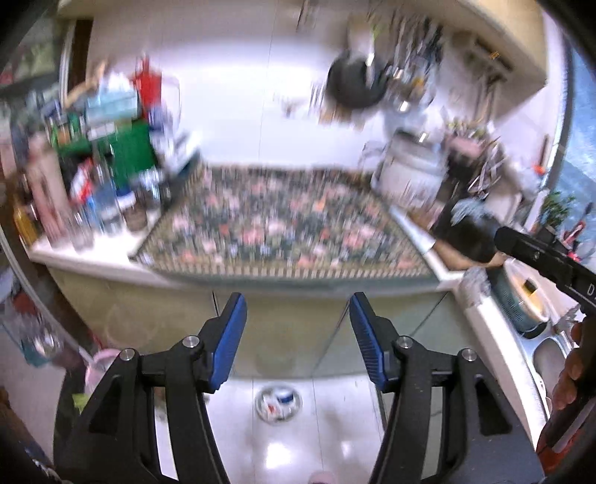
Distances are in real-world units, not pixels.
Operator: How far does the spot at [356, 258] sit from the spot at [166, 76]? Round it.
Robot: It comes to 92 cm.
Operator: Need depth of the spot at [123, 214] from the camera. Round it.
Robot: Its depth is about 47 cm.
Operator: Give me the depth of the spot at [295, 332]. Round it.
Robot: Roughly 63 cm.
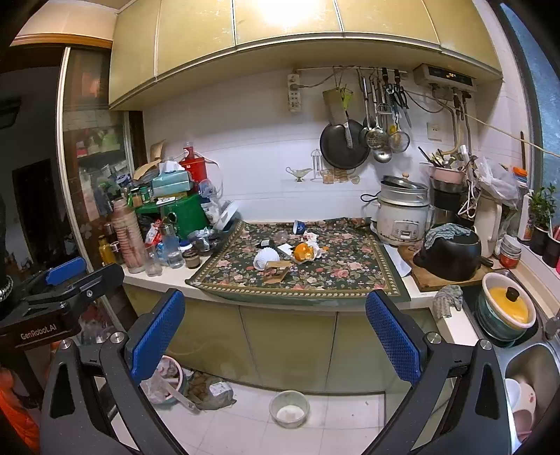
Operator: How far does the spot at [300, 394] sit from the spot at [289, 374]? Round it.
Robot: It comes to 12 cm.
Operator: Need depth of the spot at [289, 374] from the camera. Round it.
Robot: Its depth is about 84 cm.
Operator: Give me the depth of the spot at [308, 395]. Round it.
Robot: Roughly 92 cm.
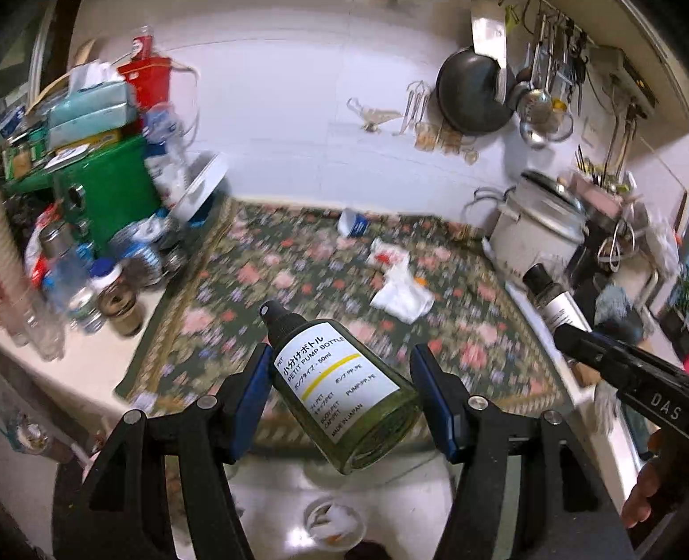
Operator: How far does the spot at [322, 291] sit from the spot at [387, 479]? Round it.
Robot: It comes to 33 cm.
Operator: Need depth of the spot at [498, 229] from the camera. Round it.
Robot: Its depth is about 64 cm.
Operator: Give me the depth of the spot at [416, 320]. Round it.
Robot: Roughly 47 cm.
